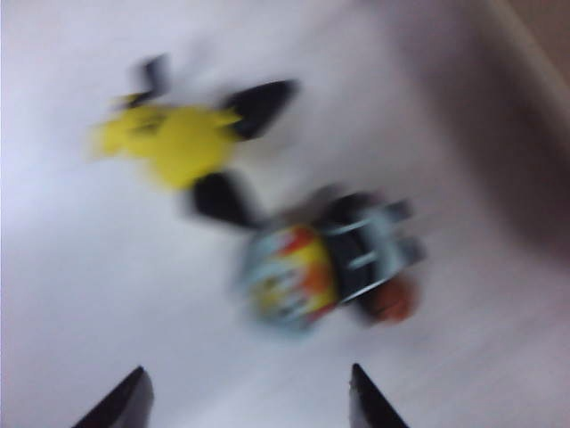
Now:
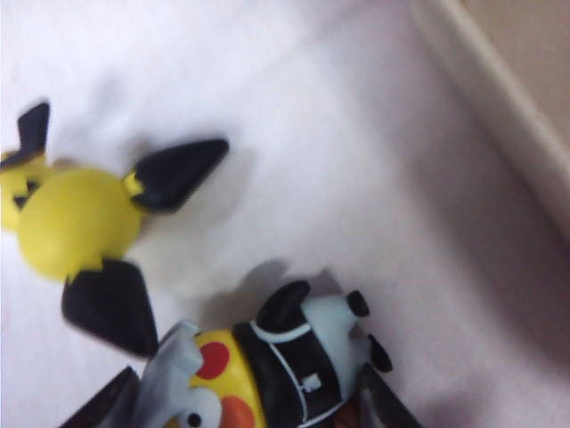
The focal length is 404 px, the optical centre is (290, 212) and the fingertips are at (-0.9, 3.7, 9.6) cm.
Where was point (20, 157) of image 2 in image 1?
[145, 97]
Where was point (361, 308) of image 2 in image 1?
[404, 212]
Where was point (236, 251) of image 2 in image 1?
[302, 172]
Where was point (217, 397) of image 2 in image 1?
[306, 260]
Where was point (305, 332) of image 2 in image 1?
[365, 224]
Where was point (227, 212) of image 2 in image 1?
[294, 141]
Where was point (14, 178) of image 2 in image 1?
[144, 112]
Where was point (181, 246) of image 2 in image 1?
[260, 169]
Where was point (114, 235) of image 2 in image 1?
[220, 155]
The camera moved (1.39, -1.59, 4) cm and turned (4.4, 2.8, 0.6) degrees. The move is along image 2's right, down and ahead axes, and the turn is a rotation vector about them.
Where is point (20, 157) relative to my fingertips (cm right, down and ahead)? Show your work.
In image 1: (145, 97)
Lens distortion: small
Without the rotation = (145, 97) rotated by (-4.4, -2.8, -0.6) degrees = (124, 130)
Disparity in x = 124 − 20 = 104 px
Pixels from centre = 124 − 290 = -166 px
Depth = (focal length × move right − pixels from centre × move ahead) / disparity = (404 × 1.39 − (-166) × 4) / 104 = (561.56 − (-664)) / 104 = 1225.56 / 104 = 11.8 cm
Right of the camera = (x − centre x) × depth / focal length = (20 − 290) × 11.8 / 404 = -7.9 cm
Down from the camera = (y − centre y) × depth / focal length = (157 − 212) × 11.8 / 404 = -1.6 cm
From the fingertips = (right, down, depth) − fingertips = (-7.9, -1.6, 11.8) − (-0.9, 3.7, 9.6) = (-7.0, -5.3, 2.2) cm
Between the fingers? no
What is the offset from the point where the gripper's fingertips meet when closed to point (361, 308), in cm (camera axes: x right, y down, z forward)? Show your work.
In image 1: (404, 212)
Lens distortion: small
Without the rotation = (404, 212) rotated by (-4.4, -2.8, -0.6) degrees = (383, 242)
Disparity in y = 242 − 308 = -66 px
Pixels from centre = 242 − 212 = 30 px
Depth = (focal length × move down − pixels from centre × move ahead) / disparity = (404 × (-1.59) − 30 × 4) / (-66) = (-642.36 − 120) / (-66) = -762.36 / (-66) = 11.6 cm
Right of the camera = (x − centre x) × depth / focal length = (361 − 290) × 11.6 / 404 = 2.0 cm
Down from the camera = (y − centre y) × depth / focal length = (308 − 212) × 11.6 / 404 = 2.8 cm
From the fingertips = (right, down, depth) − fingertips = (2.0, 2.8, 11.6) − (-0.9, 3.7, 9.6) = (2.9, -0.9, 2.0) cm
Between the fingers? no
